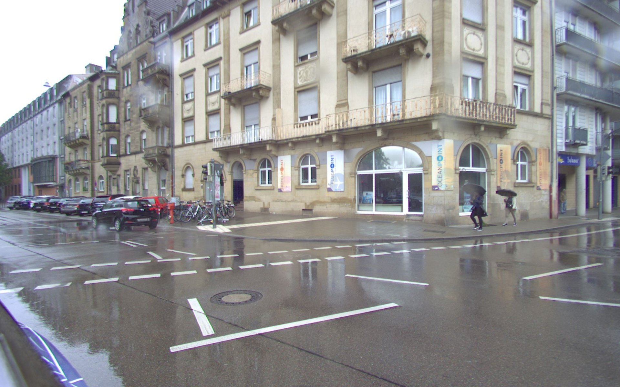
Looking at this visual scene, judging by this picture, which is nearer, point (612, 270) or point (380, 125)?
point (380, 125)

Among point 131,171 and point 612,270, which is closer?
point 612,270

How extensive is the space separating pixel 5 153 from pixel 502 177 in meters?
101

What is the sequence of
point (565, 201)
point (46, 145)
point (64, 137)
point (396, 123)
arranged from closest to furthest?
point (396, 123)
point (565, 201)
point (64, 137)
point (46, 145)

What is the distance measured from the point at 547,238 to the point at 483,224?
7301 millimetres

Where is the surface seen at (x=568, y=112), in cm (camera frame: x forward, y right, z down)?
(1951, 1595, -474)

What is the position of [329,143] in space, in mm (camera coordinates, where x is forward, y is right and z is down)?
(18046, 1388, -2644)

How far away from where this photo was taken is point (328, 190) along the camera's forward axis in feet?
59.6

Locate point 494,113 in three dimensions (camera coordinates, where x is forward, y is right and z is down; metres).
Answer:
(15.10, 8.86, -3.61)

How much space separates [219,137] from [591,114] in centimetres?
2536

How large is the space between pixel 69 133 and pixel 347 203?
47624 millimetres

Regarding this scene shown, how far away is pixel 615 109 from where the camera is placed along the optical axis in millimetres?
22179

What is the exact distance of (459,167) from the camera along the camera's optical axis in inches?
573

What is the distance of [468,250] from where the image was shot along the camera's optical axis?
49.3 ft

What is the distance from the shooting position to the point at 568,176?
87.6 feet

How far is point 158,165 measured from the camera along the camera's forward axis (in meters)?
30.5

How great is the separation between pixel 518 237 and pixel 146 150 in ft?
95.6

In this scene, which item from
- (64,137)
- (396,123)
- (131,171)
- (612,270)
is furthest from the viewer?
(64,137)

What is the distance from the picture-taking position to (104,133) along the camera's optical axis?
3566 centimetres

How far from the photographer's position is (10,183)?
212 ft

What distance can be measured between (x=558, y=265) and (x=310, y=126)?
51.9ft

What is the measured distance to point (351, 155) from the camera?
17173mm
